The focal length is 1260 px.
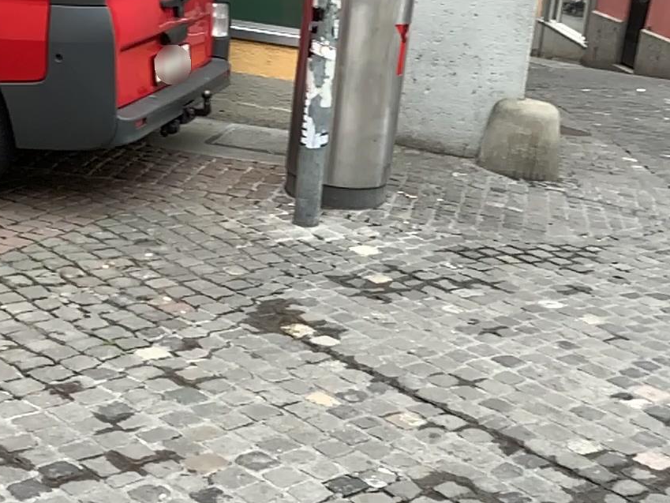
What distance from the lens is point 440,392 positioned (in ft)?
12.6

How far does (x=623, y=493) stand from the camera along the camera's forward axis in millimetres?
3257

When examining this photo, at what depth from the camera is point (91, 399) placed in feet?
11.8

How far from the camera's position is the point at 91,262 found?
4837mm

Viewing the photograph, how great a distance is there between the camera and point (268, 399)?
12.1 feet

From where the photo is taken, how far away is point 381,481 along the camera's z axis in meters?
3.22
